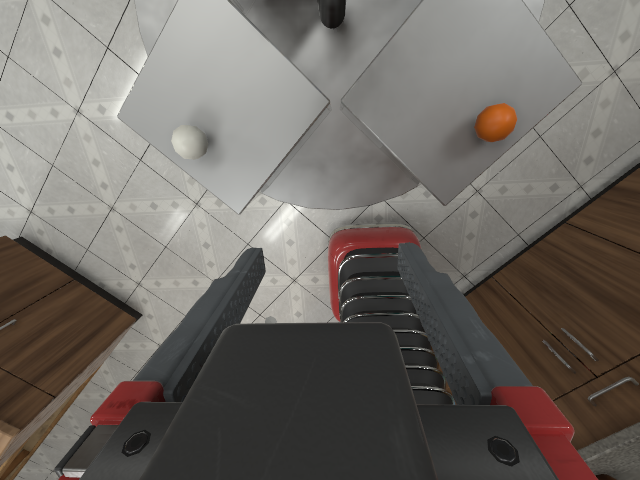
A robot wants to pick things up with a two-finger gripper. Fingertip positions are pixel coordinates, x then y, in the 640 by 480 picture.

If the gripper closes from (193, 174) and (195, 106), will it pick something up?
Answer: Yes

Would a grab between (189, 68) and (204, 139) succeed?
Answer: No

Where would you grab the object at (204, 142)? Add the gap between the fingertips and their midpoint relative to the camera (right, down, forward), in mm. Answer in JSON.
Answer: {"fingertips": [[188, 107], [204, 172]], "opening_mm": 44, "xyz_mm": [-89, -71, 200]}

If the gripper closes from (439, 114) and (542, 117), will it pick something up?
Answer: Yes

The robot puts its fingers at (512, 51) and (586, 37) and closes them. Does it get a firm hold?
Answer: No

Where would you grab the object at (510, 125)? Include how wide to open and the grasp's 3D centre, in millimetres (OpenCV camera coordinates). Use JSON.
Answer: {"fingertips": [[481, 157], [494, 85]], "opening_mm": 44, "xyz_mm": [113, -78, 185]}

